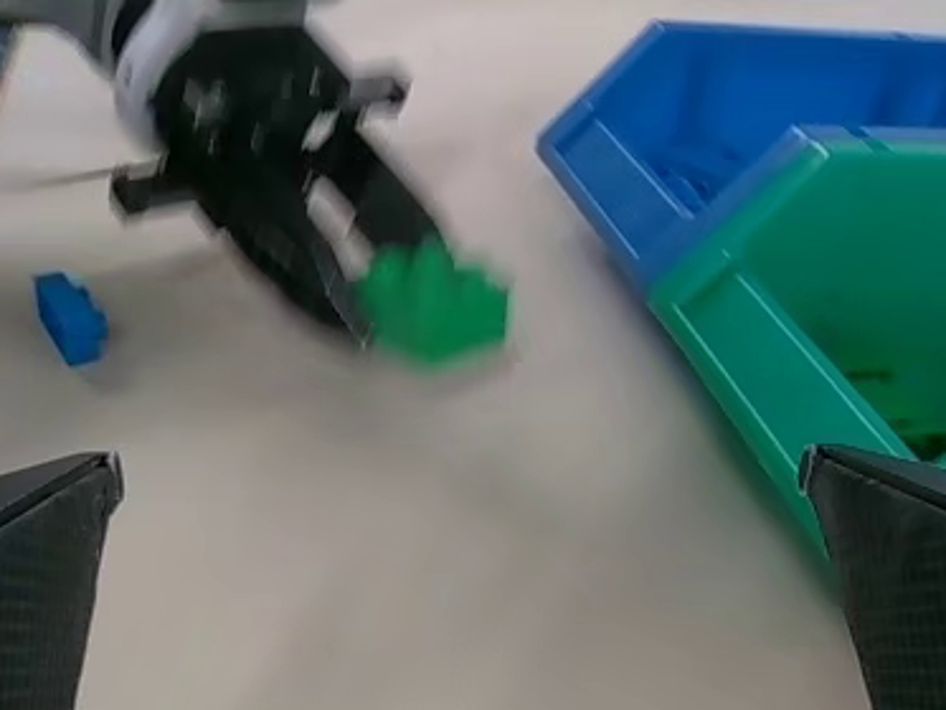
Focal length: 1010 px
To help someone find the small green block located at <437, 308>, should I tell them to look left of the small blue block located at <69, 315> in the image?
no
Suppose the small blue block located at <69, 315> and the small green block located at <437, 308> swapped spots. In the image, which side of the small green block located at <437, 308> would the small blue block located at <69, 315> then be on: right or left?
right
